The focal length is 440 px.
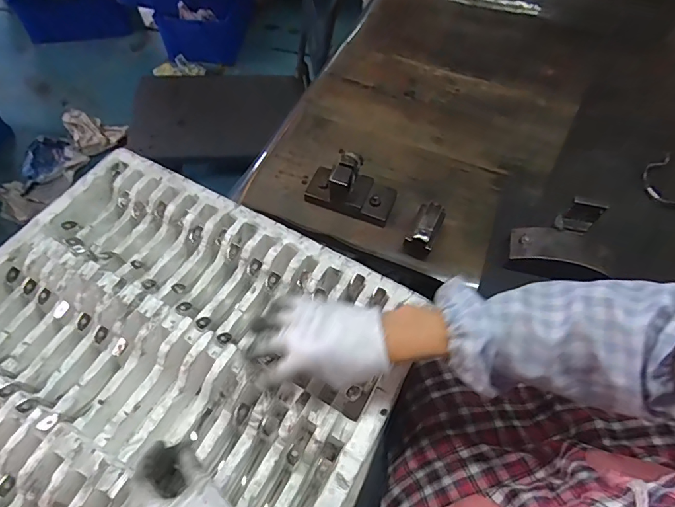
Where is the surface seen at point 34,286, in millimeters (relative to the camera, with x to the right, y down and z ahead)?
(-406, 44, 565)

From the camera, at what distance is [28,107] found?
5.499ft

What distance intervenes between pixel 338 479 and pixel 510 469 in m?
0.215

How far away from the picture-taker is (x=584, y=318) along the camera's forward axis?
383mm

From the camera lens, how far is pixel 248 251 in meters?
0.590

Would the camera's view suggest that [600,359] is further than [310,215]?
No

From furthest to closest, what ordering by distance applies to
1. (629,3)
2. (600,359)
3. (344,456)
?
(629,3) > (344,456) > (600,359)

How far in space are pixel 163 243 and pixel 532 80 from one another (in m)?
0.732

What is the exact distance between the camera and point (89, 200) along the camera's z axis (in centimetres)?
63.7

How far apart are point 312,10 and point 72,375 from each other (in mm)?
1387

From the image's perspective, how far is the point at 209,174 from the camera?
1.597 meters

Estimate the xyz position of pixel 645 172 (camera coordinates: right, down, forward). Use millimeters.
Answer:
(496, -130, 744)

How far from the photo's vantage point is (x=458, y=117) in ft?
2.614

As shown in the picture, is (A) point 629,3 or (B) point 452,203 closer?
(B) point 452,203

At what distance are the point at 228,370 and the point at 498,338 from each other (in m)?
0.295

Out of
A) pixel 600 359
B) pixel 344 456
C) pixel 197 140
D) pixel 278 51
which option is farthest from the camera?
pixel 278 51

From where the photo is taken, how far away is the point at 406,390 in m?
0.623

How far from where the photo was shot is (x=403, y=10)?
98.9cm

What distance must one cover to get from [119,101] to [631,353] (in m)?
2.230

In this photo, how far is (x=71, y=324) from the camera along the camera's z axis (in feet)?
1.778

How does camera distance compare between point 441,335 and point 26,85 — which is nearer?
point 441,335

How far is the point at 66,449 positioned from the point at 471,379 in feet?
1.400

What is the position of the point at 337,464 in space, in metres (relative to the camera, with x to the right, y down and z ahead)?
(0.000, 0.220, 0.452)
